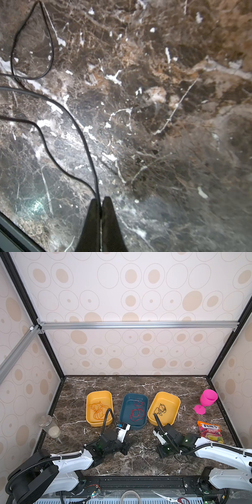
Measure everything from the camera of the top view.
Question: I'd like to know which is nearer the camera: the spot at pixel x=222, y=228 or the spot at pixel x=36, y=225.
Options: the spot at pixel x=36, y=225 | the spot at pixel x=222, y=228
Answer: the spot at pixel x=222, y=228

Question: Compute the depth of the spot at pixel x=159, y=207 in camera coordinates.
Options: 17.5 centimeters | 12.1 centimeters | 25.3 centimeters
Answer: 12.1 centimeters

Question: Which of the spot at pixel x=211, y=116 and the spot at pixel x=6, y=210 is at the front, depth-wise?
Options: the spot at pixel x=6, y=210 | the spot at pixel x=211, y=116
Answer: the spot at pixel x=211, y=116

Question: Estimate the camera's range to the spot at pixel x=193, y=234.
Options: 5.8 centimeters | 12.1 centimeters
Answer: 12.1 centimeters

